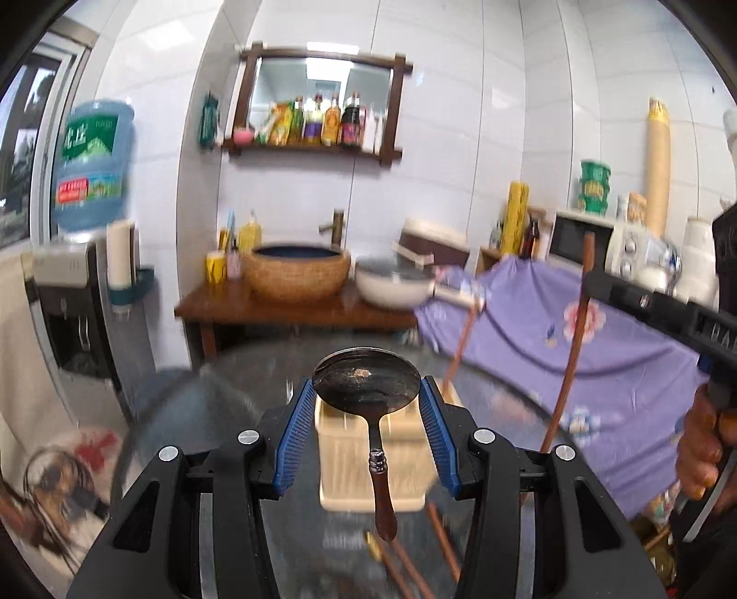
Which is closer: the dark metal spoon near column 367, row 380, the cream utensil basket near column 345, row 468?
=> Comparing how far the dark metal spoon near column 367, row 380 and the cream utensil basket near column 345, row 468 are from the camera, the nearer is the dark metal spoon.
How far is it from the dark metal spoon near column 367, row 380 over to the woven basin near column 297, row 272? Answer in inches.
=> The straight-line distance between the dark metal spoon near column 367, row 380 and the woven basin near column 297, row 272 is 29.0 inches.
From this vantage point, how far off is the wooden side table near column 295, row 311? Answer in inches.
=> The wooden side table near column 295, row 311 appears at a camera distance of 33.3 inches.
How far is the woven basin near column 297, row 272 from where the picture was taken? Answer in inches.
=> The estimated depth of the woven basin near column 297, row 272 from the camera is 32.0 inches.
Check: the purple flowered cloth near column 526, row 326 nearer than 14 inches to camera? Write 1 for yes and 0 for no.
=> 0
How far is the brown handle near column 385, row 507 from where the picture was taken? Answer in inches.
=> The depth of the brown handle near column 385, row 507 is 4.0 inches.
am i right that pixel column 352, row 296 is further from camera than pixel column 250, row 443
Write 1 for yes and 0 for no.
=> 1
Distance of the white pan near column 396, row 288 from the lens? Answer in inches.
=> Looking through the camera, the white pan near column 396, row 288 is about 34.3 inches away.
